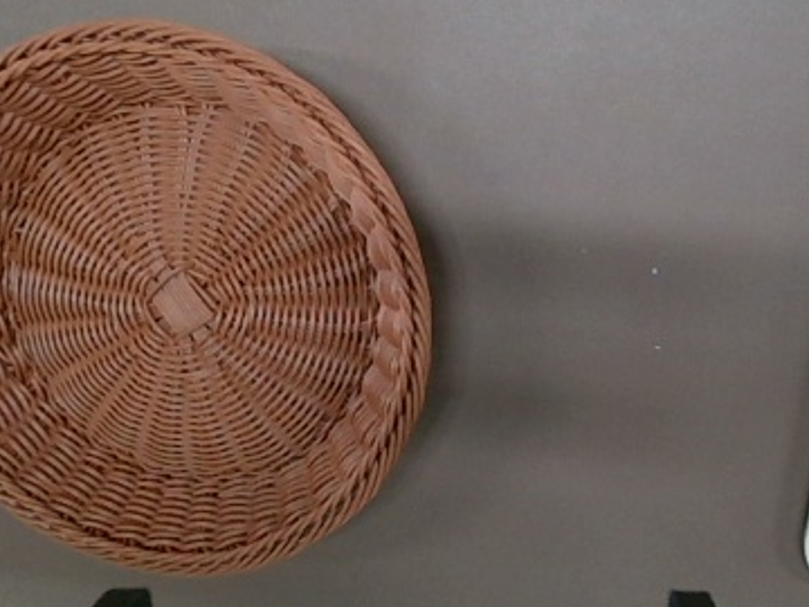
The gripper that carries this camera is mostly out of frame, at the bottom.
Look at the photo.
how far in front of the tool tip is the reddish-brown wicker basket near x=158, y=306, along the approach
about 333 millimeters

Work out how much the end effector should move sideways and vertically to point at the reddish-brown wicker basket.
169 millimeters to the left; 7 millimeters up

